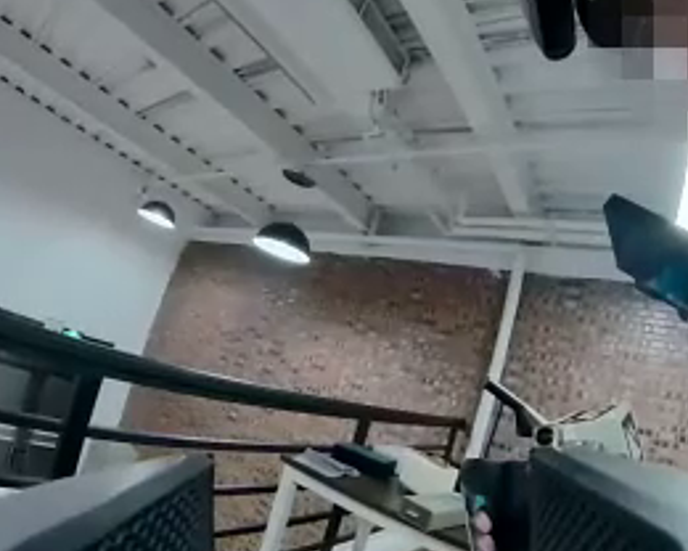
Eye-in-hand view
[INFO] the point at 88,178 camera depth (feet): 13.4
[INFO] depth of the point at 567,321 (feet): 9.5
[INFO] the point at 88,178 to the point at 530,218 straight line (feet): 15.0
[INFO] the point at 538,337 camera range (feet): 9.8
[INFO] depth reading for the point at 292,311 (feet): 13.9
